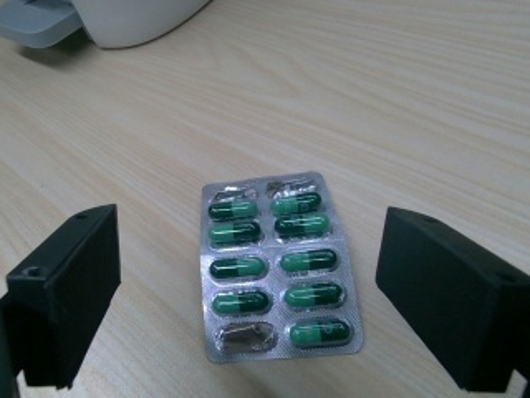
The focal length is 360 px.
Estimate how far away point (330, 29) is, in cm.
23.3
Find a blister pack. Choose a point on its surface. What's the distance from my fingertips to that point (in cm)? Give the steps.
Where the fingertips would meet: pixel (241, 219), depth ≈ 11.2 cm
Blister pack: pixel (279, 286), depth ≈ 13.6 cm
Ahead = object depth − fingertip depth = 13.6 − 11.2 = 2.4 cm
Right of the fingertips ≈ 1.6 cm
Down from the fingertips ≈ 2.6 cm
Total distance = √(ahead² + right² + down²) = √(2.4² + 1.6² + 2.6²) = 3.9 cm
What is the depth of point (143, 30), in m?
0.248
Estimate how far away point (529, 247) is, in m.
0.138
